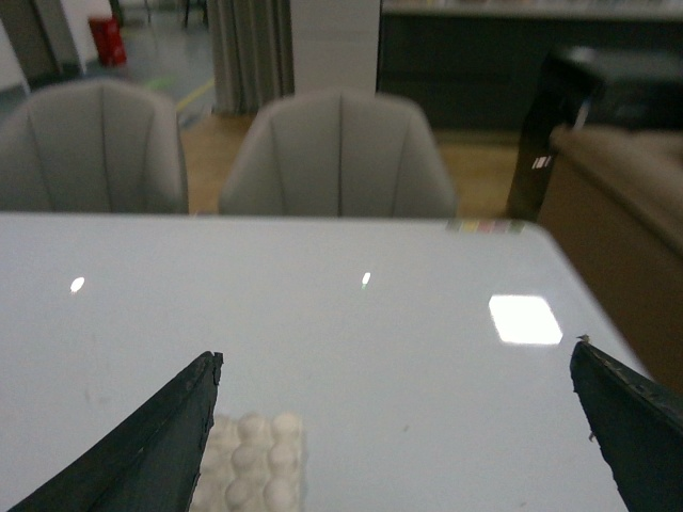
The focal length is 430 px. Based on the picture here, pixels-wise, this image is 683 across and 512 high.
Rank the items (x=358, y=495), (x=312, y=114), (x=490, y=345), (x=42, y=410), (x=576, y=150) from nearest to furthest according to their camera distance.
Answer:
(x=358, y=495), (x=42, y=410), (x=490, y=345), (x=312, y=114), (x=576, y=150)

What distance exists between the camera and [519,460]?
1.356ft

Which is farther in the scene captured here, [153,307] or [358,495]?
[153,307]

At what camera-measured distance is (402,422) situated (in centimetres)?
44.7

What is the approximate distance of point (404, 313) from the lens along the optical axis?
585 millimetres

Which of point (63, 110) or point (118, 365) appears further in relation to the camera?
point (63, 110)

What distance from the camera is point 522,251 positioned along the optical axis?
2.336 feet

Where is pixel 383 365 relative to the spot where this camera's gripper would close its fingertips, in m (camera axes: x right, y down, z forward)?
(0.042, 0.103, 0.411)

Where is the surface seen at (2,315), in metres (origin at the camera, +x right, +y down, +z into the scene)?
(-0.457, 0.073, 0.567)

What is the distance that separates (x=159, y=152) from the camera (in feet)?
2.869

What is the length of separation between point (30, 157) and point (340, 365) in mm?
855

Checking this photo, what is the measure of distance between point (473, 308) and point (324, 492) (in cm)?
32.3

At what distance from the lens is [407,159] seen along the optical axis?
0.869m

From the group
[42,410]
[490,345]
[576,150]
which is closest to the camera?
[42,410]

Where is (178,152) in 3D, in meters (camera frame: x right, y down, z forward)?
(-0.341, -0.229, 0.885)

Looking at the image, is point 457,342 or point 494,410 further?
point 457,342

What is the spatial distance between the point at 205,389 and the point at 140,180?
939mm

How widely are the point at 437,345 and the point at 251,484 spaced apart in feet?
0.896

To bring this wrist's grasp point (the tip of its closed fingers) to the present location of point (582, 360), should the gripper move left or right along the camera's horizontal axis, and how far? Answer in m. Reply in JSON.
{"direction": "right", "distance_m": 0.047}

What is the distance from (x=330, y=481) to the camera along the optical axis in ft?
1.288

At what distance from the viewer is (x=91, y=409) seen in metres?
0.448

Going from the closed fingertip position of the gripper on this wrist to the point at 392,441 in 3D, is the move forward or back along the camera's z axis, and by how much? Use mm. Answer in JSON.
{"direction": "forward", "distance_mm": 329}

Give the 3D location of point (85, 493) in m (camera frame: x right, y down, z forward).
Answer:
(-0.037, 0.034, 0.061)

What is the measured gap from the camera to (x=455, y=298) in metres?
0.613

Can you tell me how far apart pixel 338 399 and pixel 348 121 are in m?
0.600

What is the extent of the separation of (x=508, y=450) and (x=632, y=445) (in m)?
0.390

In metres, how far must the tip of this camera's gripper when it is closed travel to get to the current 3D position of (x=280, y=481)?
0.344
